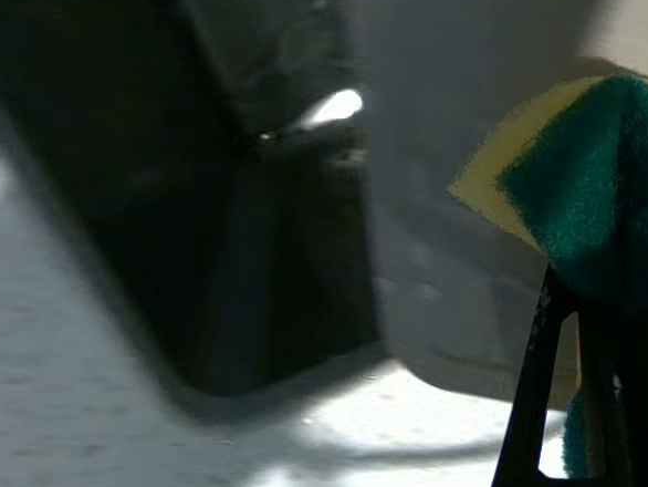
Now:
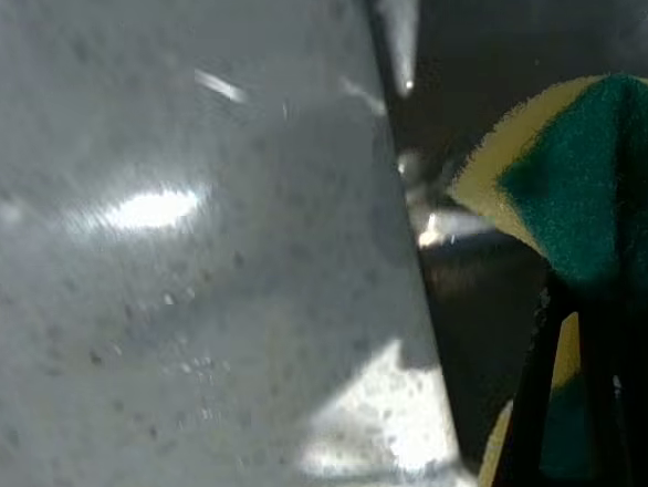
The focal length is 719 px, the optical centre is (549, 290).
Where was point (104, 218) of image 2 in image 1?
out of view
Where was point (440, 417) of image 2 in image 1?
[117, 357]
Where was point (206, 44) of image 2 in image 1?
out of view
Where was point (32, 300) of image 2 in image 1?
out of view
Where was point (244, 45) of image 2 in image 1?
out of view
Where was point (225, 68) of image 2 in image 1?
out of view
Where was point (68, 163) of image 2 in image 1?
out of view
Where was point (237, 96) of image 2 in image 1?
out of view
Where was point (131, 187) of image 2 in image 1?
out of view
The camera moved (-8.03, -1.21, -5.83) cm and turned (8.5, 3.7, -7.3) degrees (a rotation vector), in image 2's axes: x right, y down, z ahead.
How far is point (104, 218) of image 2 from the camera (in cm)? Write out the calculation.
Match in image 1: out of view, so can't triangulate
Estimated depth ≈ 17.2 cm
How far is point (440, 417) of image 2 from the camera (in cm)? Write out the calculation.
Match in image 1: (117, 357)
Lens distortion: small
With the camera's turn undone = (117, 357) rotated by (-8.5, -3.7, 7.3) degrees = (29, 409)
Parallax in x = 29 − 440 = -411 px
Pixels from centre = 29 − 549 = -520 px
Depth = (focal length × move right − pixels from centre × move ahead) / parallax = (719 × (-8.03) − (-520) × (-5.83)) / (-411) = (-5773.57 − 3031.6) / (-411) = -8805.17 / (-411) = 21.4 cm
